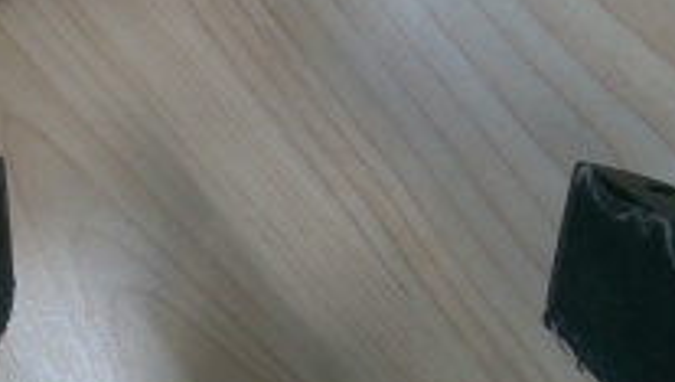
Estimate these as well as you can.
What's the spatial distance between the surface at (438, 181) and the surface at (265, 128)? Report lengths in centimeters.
approximately 3.5 centimeters
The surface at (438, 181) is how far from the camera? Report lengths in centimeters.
approximately 14.3 centimeters
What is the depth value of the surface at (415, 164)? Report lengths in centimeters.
approximately 14.4 centimeters
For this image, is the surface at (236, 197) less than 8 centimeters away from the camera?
no
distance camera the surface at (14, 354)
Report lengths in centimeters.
approximately 13.3 centimeters
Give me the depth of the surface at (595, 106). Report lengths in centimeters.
approximately 14.7 centimeters
